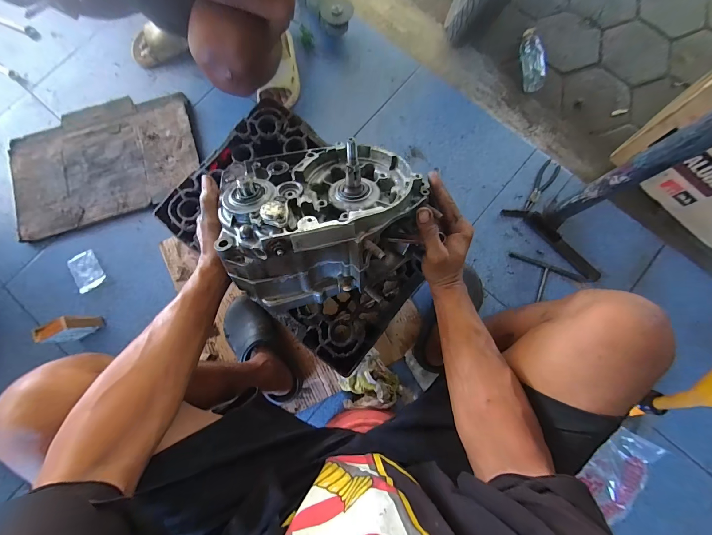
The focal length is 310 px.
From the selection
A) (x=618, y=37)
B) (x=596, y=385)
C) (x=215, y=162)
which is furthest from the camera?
(x=618, y=37)

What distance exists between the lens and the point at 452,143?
829 millimetres

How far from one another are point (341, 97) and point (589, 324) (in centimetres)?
80.9

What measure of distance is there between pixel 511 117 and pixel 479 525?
922 millimetres

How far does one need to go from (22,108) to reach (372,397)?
4.052ft

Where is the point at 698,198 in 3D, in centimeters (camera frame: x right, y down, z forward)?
(75.5, -15.2, 67.9)

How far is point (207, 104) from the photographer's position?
2.771 ft

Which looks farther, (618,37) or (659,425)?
(618,37)

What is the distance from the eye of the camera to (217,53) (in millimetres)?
503

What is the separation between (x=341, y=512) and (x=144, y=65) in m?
1.163

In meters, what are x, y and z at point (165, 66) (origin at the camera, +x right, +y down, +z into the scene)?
(-0.549, -0.578, 0.886)

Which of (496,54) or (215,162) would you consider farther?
(496,54)

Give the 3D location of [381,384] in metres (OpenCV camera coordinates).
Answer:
(0.057, 0.258, 0.680)

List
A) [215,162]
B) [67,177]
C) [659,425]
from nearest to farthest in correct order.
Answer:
[215,162] < [659,425] < [67,177]

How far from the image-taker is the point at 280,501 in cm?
35.6

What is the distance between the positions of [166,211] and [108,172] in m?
0.476

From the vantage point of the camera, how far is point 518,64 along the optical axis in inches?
35.00

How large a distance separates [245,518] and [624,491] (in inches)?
28.80

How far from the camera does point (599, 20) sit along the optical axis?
928 millimetres

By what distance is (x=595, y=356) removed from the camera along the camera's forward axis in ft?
1.012

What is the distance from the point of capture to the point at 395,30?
0.910 meters

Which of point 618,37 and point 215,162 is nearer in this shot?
point 215,162

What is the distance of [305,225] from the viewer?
0.327 metres
